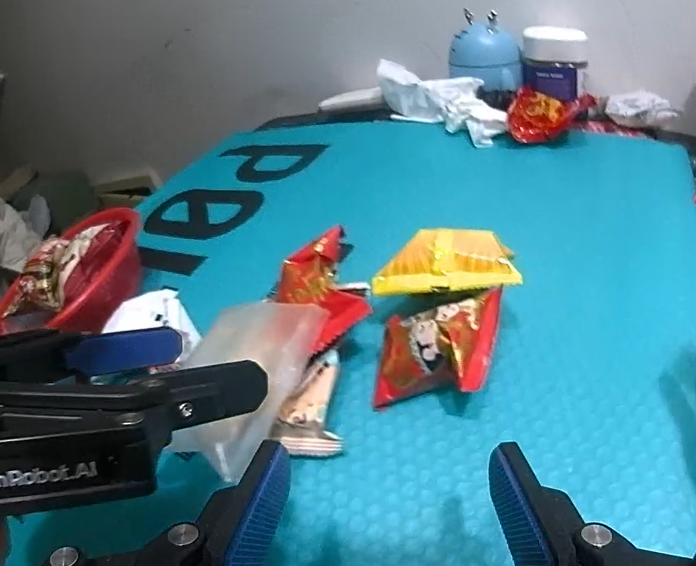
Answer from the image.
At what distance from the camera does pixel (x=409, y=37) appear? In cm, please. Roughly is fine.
48

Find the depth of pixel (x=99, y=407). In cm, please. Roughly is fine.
10

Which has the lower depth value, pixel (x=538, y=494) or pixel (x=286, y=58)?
pixel (x=538, y=494)

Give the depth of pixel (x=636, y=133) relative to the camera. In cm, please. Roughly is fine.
34

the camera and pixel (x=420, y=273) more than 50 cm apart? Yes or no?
no

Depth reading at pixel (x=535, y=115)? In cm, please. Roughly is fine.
35

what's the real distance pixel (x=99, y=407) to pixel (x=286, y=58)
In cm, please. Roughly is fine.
61

